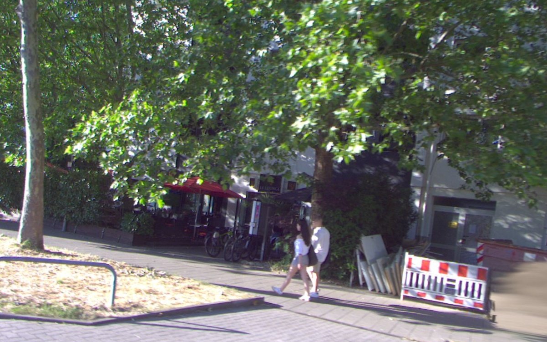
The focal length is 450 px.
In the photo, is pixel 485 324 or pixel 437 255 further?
pixel 437 255

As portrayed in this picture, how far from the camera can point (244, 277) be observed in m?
11.1

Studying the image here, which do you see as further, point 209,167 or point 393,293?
point 393,293

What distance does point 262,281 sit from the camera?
10.8 m

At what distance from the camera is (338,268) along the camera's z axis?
1210 cm

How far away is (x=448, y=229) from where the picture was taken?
16811 millimetres

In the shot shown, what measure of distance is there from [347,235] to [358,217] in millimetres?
520

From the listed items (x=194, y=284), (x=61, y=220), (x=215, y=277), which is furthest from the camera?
(x=61, y=220)

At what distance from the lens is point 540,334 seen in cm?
860

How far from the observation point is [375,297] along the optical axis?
10567 millimetres

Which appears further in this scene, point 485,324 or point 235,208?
point 235,208

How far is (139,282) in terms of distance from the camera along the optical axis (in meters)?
7.80

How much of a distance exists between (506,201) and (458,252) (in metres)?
2.37

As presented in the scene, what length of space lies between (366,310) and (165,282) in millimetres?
3990

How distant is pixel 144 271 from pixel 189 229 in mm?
10983

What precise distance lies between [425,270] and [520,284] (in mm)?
1936

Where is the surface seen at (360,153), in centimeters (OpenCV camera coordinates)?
(119, -22, 627)

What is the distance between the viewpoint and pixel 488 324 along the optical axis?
29.2ft

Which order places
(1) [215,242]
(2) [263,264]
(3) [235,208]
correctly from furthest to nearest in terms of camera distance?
(3) [235,208]
(1) [215,242]
(2) [263,264]

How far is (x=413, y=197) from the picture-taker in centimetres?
1714

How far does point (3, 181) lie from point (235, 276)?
12.6 metres

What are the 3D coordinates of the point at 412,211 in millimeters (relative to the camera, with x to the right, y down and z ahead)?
(4814, 1392, 15760)

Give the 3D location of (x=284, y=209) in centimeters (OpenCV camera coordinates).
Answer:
(37, 131, 1601)
